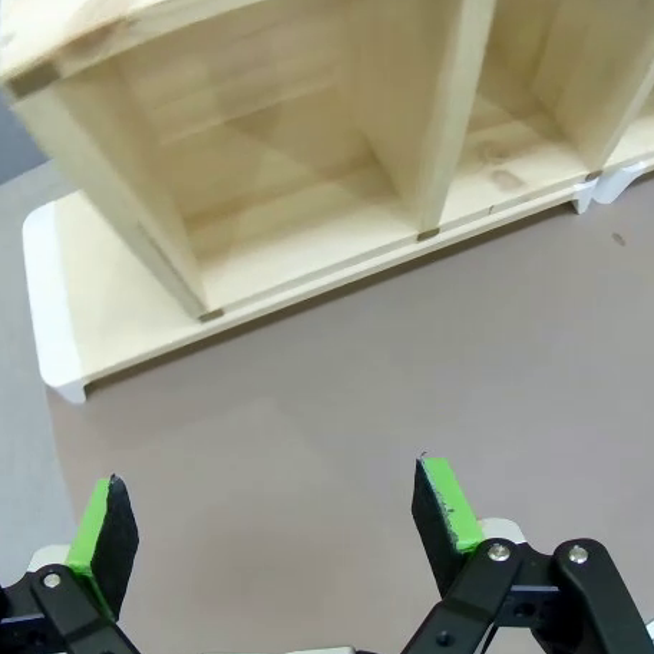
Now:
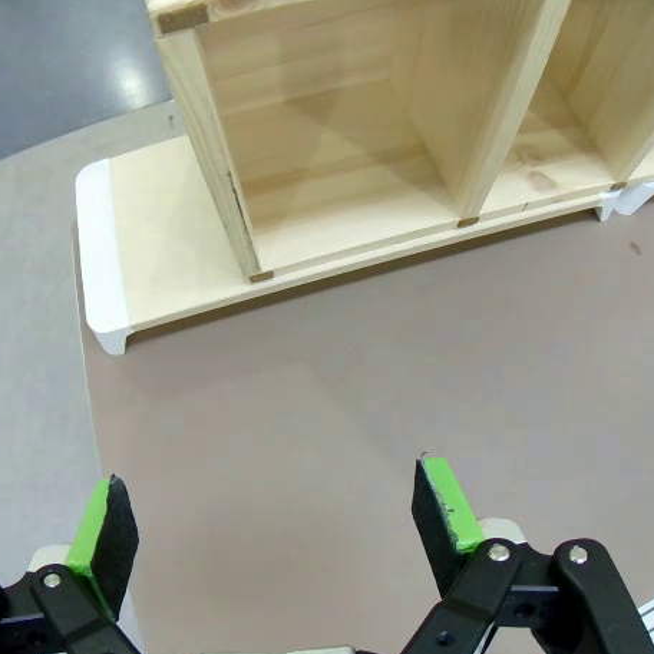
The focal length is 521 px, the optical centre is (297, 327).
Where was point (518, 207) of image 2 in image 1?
[483, 211]
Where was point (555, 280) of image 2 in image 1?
[532, 284]
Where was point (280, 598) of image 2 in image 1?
[262, 642]
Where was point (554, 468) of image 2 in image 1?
[543, 488]
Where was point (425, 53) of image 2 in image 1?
[362, 56]
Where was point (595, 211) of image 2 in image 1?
[572, 204]
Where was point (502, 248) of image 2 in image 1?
[472, 255]
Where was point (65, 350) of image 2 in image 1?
hidden
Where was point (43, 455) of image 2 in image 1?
[45, 490]
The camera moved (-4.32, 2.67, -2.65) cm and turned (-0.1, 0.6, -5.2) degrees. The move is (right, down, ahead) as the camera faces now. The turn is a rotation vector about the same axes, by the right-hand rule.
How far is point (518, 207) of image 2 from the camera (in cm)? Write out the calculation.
Same point in image 1: (483, 211)
Lens distortion: too large to triangulate
Depth ≈ 44.8 cm
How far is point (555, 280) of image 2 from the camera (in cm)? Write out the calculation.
Same point in image 1: (532, 284)
Lens distortion: too large to triangulate
Depth ≈ 49.1 cm
